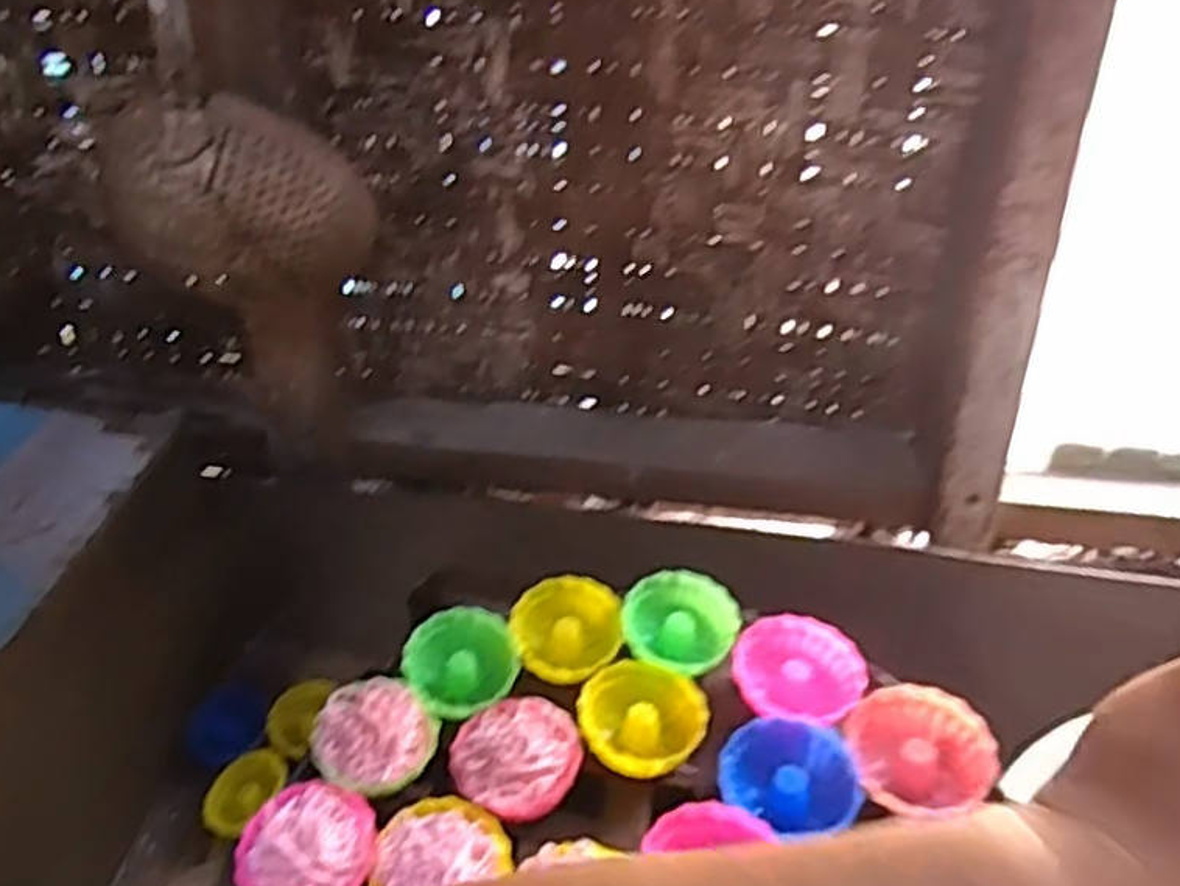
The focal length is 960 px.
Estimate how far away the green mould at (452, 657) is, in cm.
53.4
